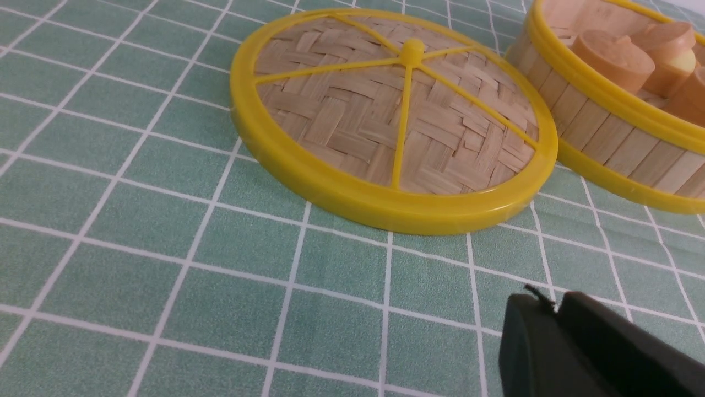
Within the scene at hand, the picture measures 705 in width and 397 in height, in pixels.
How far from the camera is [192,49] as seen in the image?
335 millimetres

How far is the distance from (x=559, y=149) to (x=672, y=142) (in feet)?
0.226

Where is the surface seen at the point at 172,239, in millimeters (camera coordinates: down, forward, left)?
(16, 230, 84)

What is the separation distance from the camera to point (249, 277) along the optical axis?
227 millimetres

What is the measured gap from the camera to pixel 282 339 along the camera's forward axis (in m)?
0.211

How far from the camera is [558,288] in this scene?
0.276 metres

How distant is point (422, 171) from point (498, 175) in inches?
1.92

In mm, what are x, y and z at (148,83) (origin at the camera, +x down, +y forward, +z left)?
(-73, 300, 124)

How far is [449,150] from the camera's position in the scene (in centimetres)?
28.5

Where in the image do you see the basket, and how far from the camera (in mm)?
(601, 127), 337 mm

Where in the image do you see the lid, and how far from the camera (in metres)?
(397,115), 0.288 metres

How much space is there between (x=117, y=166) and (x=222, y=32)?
15.4cm

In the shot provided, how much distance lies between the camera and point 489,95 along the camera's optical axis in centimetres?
32.5

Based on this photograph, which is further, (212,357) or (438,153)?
(438,153)

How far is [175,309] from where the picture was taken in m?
0.207

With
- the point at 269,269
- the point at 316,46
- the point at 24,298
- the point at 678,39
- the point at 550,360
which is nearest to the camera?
the point at 550,360

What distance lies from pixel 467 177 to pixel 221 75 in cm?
17.1

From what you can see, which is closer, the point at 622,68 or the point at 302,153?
the point at 302,153

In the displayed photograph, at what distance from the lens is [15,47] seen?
0.953ft
